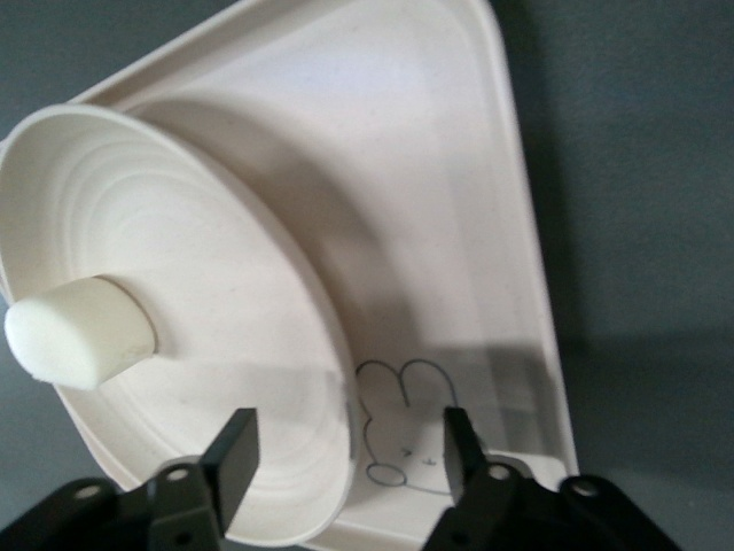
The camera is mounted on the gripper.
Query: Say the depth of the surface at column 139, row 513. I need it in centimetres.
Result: roughly 10.6 centimetres
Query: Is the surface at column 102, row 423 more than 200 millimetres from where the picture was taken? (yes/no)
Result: yes
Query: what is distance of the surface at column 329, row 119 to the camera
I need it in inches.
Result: roughly 5.3 inches
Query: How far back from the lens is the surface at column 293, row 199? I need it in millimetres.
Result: roughly 152 millimetres
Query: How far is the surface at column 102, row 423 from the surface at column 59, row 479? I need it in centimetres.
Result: roughly 16.5 centimetres
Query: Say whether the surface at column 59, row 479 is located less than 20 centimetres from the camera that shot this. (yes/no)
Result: no
